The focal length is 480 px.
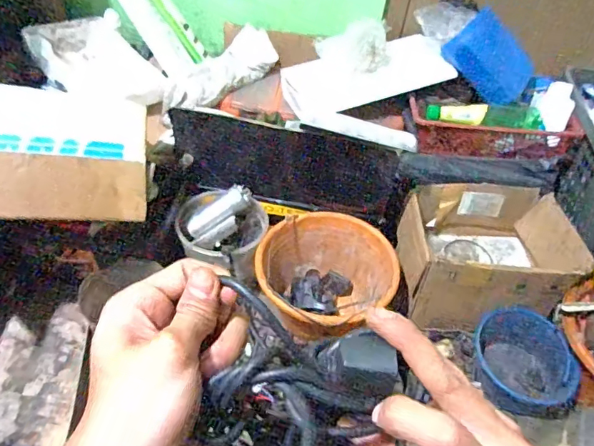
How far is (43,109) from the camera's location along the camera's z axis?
743 mm

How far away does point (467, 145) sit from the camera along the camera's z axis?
992 mm

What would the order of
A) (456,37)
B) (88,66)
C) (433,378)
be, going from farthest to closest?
(88,66) → (456,37) → (433,378)

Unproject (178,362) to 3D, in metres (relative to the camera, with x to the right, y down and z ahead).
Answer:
(-0.052, 0.061, 0.210)

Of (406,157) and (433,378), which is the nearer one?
(433,378)

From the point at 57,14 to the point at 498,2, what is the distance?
3.107ft

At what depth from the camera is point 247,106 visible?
1.030 metres

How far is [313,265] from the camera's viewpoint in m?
0.998

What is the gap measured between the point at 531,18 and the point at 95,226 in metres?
0.998

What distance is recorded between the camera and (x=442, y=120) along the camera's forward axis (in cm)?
95.9

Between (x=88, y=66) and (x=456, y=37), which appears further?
(x=88, y=66)

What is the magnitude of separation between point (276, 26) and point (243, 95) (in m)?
0.180

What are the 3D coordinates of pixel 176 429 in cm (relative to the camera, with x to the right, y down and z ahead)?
(-5.3, 9.1, 21.1)

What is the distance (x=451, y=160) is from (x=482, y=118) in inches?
3.84

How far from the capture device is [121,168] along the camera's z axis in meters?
0.728

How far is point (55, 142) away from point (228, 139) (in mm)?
313

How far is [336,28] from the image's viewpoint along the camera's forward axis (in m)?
1.063

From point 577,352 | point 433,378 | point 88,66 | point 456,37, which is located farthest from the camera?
point 88,66

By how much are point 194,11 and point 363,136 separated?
565mm

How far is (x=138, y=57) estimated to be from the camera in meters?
1.078

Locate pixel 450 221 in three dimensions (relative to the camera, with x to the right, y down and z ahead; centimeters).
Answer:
(32.8, -0.2, 101.5)

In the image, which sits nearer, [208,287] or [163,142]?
[208,287]

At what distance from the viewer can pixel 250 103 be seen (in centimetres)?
103.3
